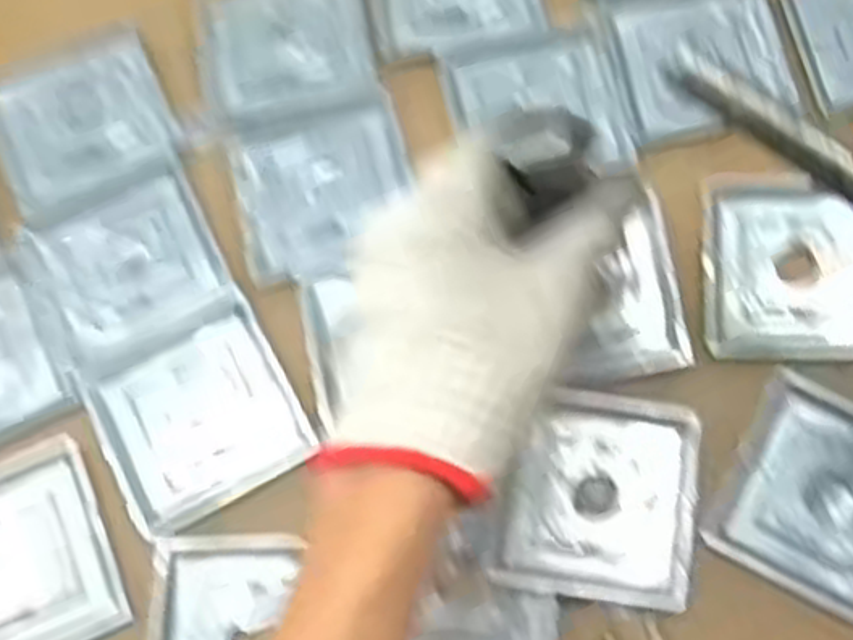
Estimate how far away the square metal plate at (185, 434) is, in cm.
54.8
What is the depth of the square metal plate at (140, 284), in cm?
58.0
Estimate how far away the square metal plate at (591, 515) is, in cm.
52.3
